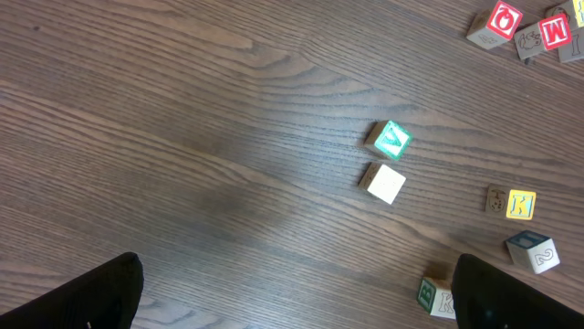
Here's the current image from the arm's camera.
how far is the hand from the yellow block at (522, 197) at the finger tips
Give it in cm. Reply in plain English.
=> It's 31.6 cm.
